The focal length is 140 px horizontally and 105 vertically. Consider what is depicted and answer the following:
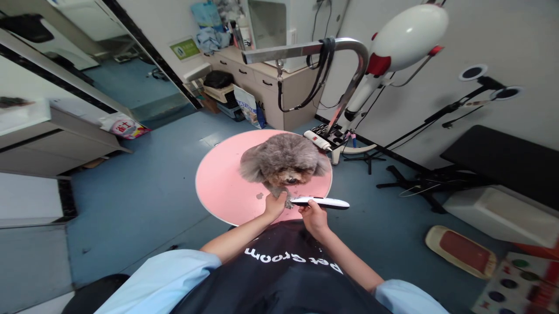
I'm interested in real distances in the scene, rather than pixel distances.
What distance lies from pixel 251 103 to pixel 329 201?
1.512m

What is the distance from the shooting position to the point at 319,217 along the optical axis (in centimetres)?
37.3

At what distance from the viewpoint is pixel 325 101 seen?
168.6 centimetres

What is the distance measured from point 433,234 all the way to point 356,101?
64.85 inches

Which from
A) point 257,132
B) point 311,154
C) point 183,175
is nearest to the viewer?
point 311,154

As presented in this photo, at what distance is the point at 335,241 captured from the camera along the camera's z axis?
13.83 inches

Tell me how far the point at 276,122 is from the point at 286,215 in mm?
1486

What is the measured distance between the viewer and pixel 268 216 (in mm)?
411

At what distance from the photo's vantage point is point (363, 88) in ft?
2.612

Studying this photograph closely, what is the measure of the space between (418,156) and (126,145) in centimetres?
390.8

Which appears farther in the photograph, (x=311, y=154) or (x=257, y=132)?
(x=257, y=132)

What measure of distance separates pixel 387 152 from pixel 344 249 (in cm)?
167.8

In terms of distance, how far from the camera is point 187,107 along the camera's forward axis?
7.655ft

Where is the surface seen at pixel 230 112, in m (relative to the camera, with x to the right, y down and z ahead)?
(-0.650, -0.899, 1.965)

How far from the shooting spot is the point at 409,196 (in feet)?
4.599

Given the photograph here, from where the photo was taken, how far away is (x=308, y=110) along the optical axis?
1755mm

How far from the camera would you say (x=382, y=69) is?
0.628m

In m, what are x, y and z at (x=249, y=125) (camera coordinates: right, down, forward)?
(-0.426, -0.737, 2.218)

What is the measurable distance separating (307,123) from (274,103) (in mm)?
719

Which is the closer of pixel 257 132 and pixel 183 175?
pixel 257 132

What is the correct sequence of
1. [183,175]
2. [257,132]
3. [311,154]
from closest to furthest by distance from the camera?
1. [311,154]
2. [257,132]
3. [183,175]

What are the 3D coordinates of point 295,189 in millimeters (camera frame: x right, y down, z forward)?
(96, 195, 675)
